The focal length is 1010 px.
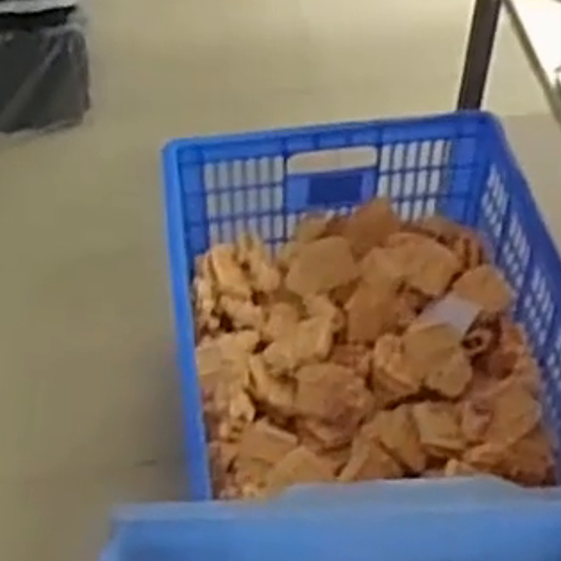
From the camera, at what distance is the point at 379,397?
1.233 metres

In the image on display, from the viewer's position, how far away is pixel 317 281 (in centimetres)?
132.8

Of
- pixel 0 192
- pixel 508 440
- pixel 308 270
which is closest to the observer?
pixel 508 440

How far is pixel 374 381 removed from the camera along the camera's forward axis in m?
1.243

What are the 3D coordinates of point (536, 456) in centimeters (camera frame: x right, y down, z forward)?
(29.6, 20.2, 116.9)

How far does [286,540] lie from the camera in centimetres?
71.8

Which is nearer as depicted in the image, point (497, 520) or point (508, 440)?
point (497, 520)

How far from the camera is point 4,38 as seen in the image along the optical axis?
160.5cm

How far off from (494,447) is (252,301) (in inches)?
14.44

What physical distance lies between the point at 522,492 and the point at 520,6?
1.533 feet

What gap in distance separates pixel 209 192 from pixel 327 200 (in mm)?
169

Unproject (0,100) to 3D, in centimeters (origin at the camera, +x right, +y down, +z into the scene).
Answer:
(-45.9, -29.6, 168.0)

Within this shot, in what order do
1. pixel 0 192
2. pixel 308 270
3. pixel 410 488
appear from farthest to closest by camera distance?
pixel 0 192
pixel 308 270
pixel 410 488

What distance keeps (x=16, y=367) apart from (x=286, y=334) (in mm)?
499

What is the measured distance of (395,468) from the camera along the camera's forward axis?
3.905 feet

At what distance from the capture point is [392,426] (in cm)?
121.2

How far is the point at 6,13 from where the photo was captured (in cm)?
157.6

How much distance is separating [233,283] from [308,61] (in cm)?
88.9

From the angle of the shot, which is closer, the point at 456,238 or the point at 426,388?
the point at 426,388

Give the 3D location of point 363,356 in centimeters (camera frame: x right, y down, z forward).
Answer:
(10.4, 9.4, 126.6)

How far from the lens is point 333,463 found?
3.914 ft

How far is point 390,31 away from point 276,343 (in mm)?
1086
